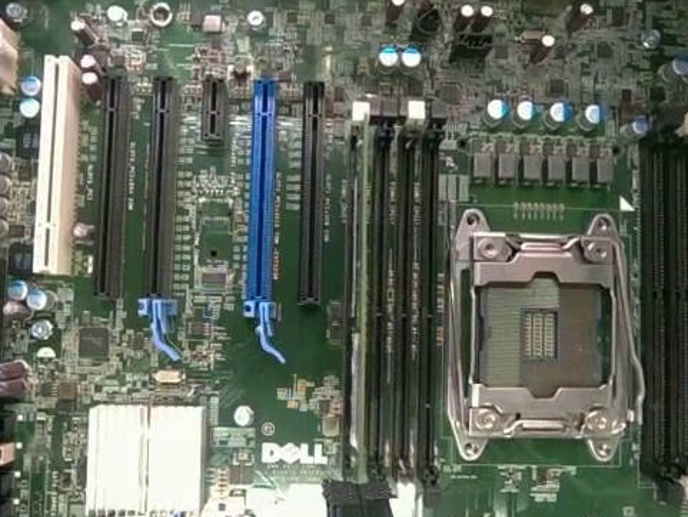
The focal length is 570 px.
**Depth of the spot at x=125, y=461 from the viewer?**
0.214 m

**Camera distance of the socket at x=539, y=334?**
0.235 m

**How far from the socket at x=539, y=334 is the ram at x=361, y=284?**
0.084 m

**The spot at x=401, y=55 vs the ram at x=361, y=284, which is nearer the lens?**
the ram at x=361, y=284

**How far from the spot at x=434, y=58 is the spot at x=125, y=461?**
0.210 m

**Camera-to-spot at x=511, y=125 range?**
0.246 m

